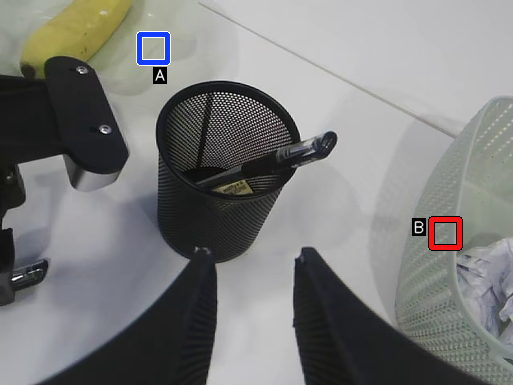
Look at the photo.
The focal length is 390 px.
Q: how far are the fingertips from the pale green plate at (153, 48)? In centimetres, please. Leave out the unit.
31.9
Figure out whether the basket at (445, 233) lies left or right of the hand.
right
